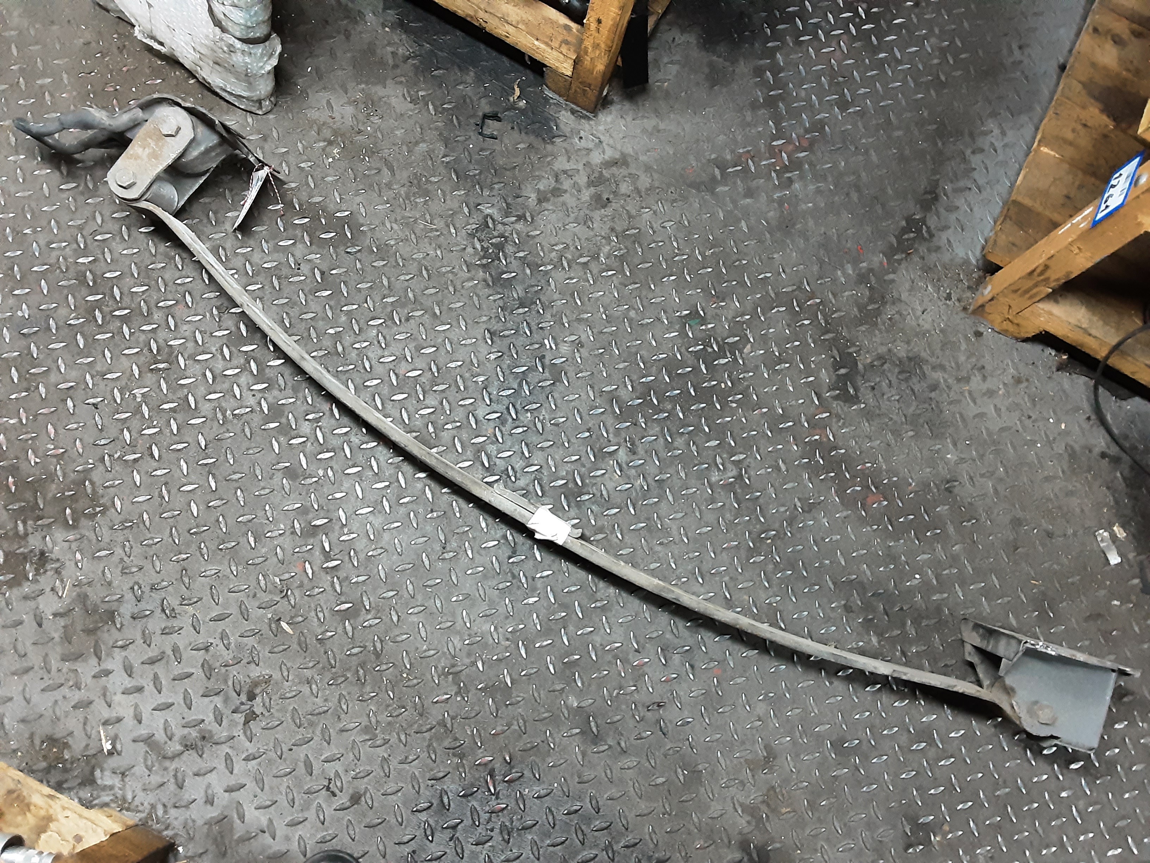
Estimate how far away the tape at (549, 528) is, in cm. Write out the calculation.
Edges: (531, 515), (565, 541)
True span ~ 5.6 cm
Span in the image = sqrt((565 - 531)**2 + (541 - 515)**2) = 43 px
Focal length ~ 900 px
Depth = focal length * true span / span in the image = 900 * 5.6 / 43 = 117.2 cm
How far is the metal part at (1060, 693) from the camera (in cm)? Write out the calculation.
Edges: (962, 620), (1133, 674)
True span ~ 24.7 cm
Span in the image = sqrt((1133 - 962)**2 + (674 - 620)**2) = 179 px
Depth = focal length * true span / span in the image = 900 * 24.7 / 179 = 124.2 cm
